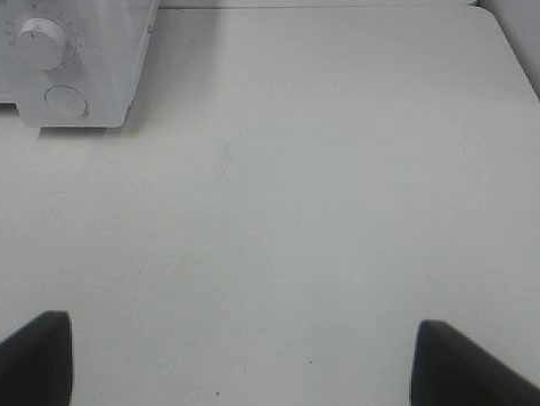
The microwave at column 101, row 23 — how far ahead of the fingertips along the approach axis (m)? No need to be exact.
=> Still 0.38 metres.
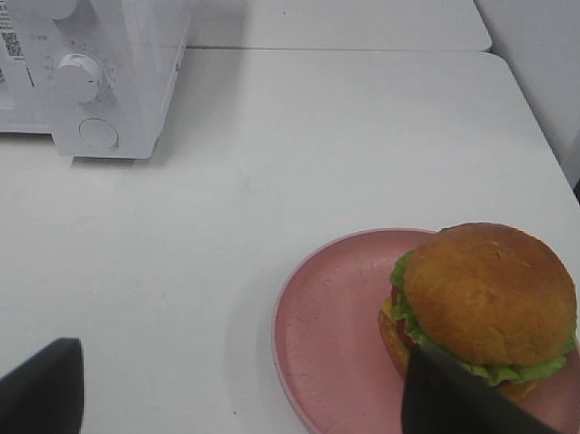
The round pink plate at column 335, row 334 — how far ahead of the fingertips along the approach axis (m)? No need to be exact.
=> Still 0.24 metres.
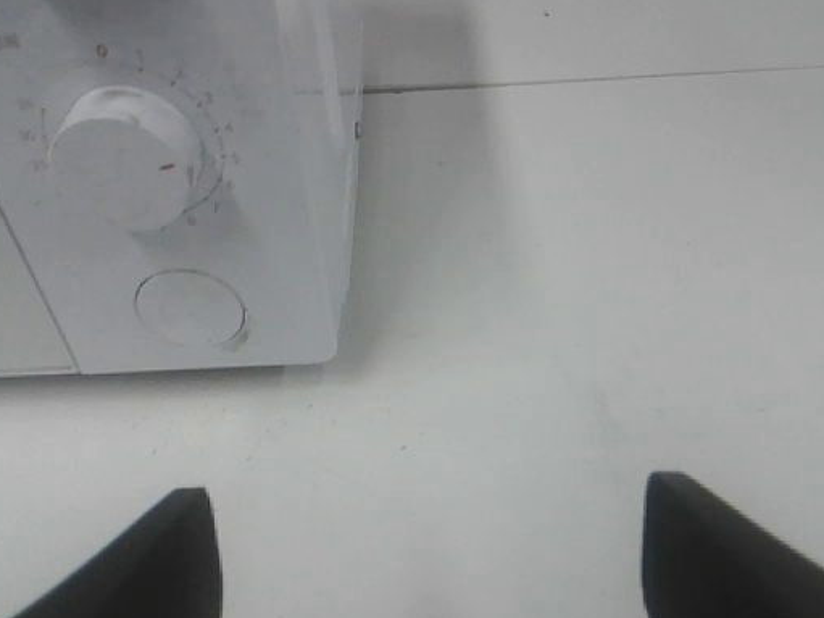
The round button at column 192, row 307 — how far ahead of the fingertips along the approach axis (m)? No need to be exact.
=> Still 0.15 metres.
